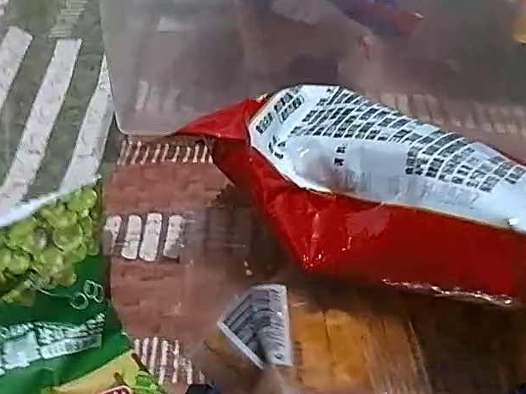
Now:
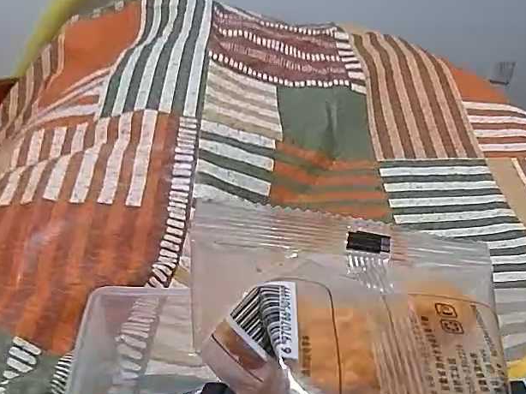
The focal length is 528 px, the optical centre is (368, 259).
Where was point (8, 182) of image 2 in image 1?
out of view
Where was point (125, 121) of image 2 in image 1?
out of view
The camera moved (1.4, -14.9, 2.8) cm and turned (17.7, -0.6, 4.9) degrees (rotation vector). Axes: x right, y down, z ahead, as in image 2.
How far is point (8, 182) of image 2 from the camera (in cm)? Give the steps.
Match in image 1: out of view, so can't triangulate
Depth ~ 37.5 cm
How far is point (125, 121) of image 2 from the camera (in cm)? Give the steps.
Match in image 1: out of view, so can't triangulate
Depth ~ 43.1 cm
